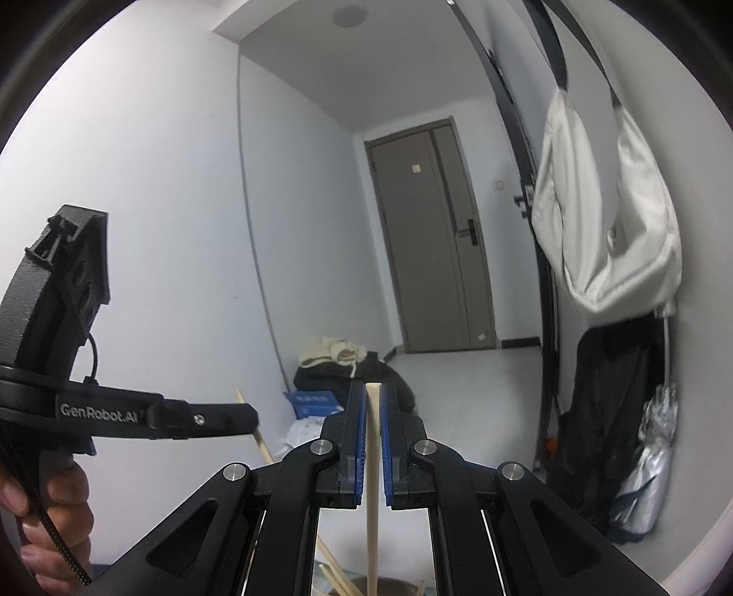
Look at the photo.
(1) Camera-wise, the point at column 325, row 342 or the point at column 382, row 308, which is closer?
(A) the point at column 382, row 308
(B) the point at column 325, row 342
Solution: B
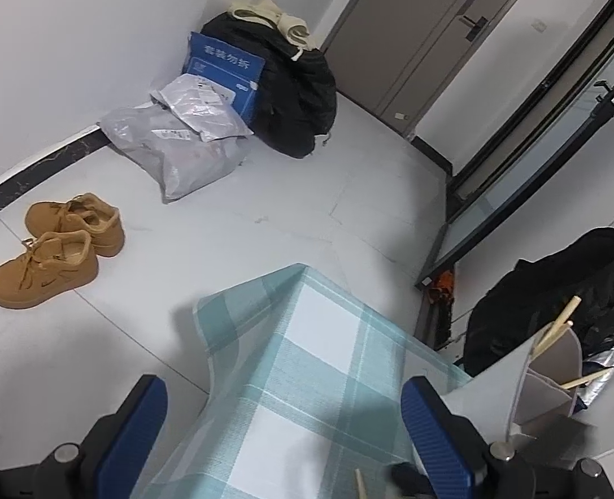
(2) Camera-wise, the point at column 521, row 133 or the point at column 348, row 213, which is closer?
(A) the point at column 348, row 213
(B) the point at column 521, row 133
Solution: A
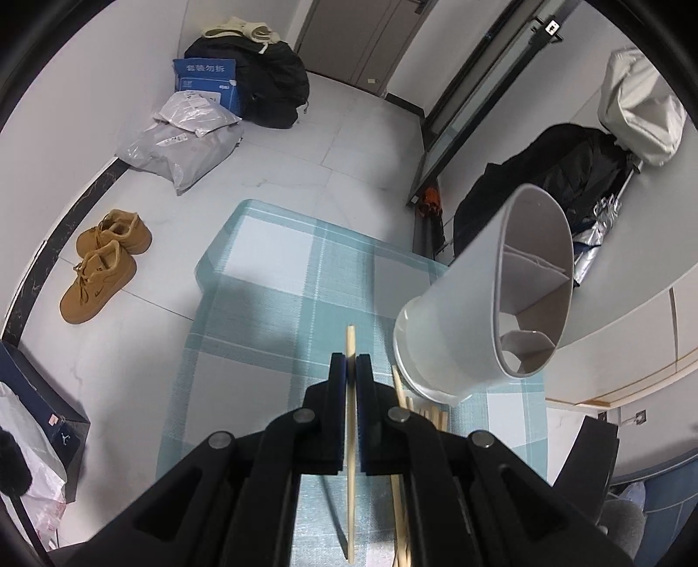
(3) Camera-wise, the point at column 282, row 303 or the point at column 135, row 261, which is closer?
(A) the point at column 135, row 261
(B) the point at column 282, row 303
Solution: B
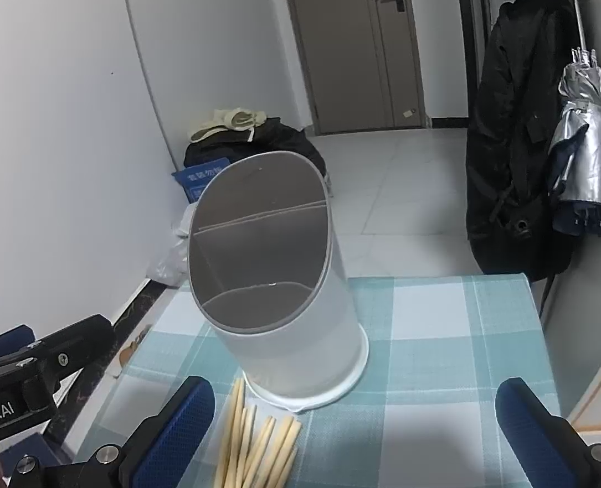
(4) Camera-wise, the point at column 237, row 466 or the point at column 119, row 313, which is closer?
(A) the point at column 237, row 466
(B) the point at column 119, row 313
Solution: A
